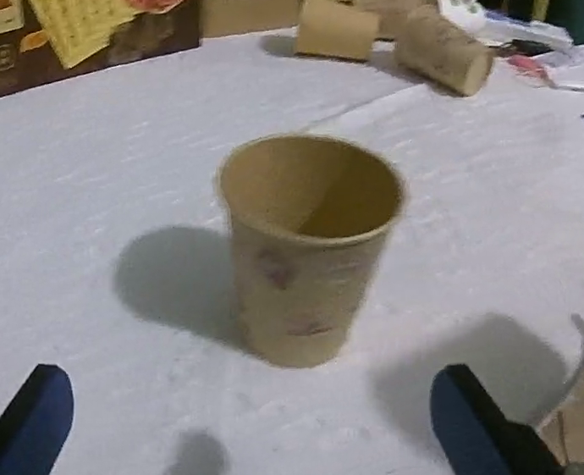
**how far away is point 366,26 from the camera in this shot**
50.6 cm

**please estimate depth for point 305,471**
19.2 cm

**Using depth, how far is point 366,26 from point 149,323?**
39.9 cm

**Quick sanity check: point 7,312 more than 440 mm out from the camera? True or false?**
false

